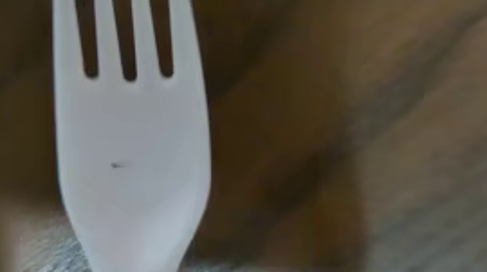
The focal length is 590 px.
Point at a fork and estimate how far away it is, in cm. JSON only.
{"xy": [130, 123], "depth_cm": 9.9}
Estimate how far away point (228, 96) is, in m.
0.098
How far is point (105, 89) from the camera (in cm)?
9.8
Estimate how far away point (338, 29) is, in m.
0.096
